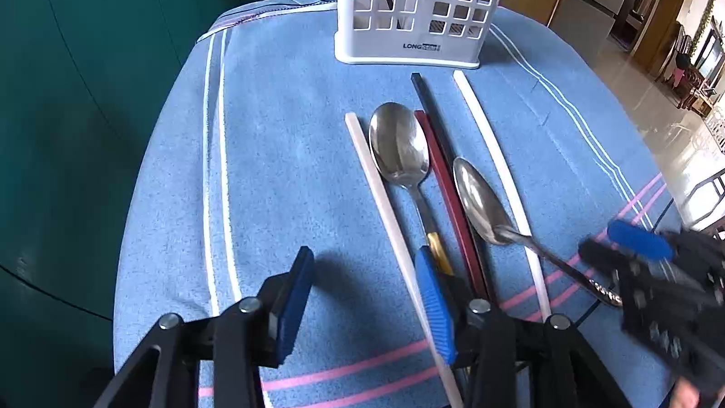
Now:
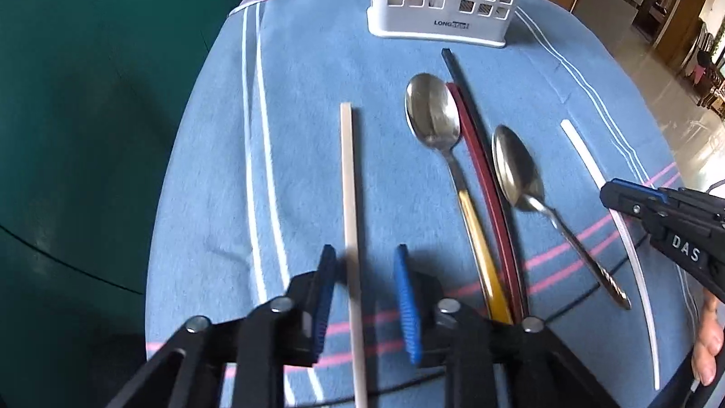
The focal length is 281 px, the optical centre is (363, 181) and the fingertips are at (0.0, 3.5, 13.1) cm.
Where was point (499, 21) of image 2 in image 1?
[472, 40]
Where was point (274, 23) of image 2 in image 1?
[239, 50]
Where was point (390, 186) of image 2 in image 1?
[352, 229]
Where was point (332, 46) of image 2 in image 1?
[296, 74]
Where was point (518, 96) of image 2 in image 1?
[493, 120]
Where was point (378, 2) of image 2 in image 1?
[343, 26]
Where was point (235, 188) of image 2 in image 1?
[193, 233]
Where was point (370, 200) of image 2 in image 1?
[330, 245]
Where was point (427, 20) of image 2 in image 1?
[396, 43]
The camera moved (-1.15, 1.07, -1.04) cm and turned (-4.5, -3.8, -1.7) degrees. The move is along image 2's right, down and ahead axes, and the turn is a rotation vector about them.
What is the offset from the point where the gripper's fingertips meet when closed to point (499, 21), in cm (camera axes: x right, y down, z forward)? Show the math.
In image 1: (472, 40)
Lens distortion: too large to triangulate
Estimated depth ≈ 20.7 cm
Right of the camera ≈ 12.6 cm
Down from the camera ≈ -14.9 cm
From the fingertips = (right, down, depth) − fingertips = (12.6, -14.9, 20.7) − (0.0, 3.5, 13.1) = (12.6, -18.4, 7.6) cm
Between the fingers? no
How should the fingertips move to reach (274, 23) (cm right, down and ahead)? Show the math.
In image 1: (239, 50)
Lens distortion: too large to triangulate
Estimated depth ≈ 23.7 cm
Right of the camera ≈ -8.8 cm
Down from the camera ≈ -15.7 cm
From the fingertips = (right, down, depth) − fingertips = (-8.8, -15.7, 23.7) − (0.0, 3.5, 13.1) = (-8.8, -19.2, 10.6) cm
Between the fingers? no
